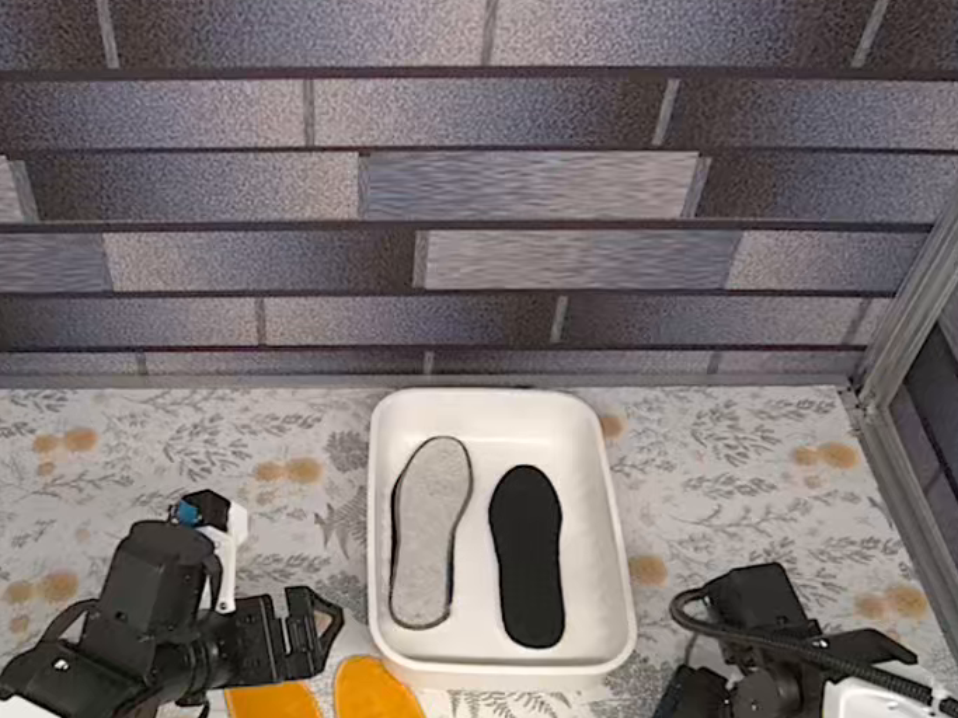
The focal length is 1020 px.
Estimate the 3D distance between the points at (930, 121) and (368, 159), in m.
0.562
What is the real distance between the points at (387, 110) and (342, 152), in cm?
6.6
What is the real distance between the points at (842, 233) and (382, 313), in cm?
51.9
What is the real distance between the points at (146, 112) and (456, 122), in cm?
31.0
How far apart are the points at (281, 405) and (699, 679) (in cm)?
58.6
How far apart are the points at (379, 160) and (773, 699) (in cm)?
66.0
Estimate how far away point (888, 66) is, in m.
0.973
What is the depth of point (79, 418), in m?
1.206
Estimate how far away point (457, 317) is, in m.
1.208
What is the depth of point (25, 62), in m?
0.963
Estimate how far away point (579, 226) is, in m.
1.111
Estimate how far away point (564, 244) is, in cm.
113.6
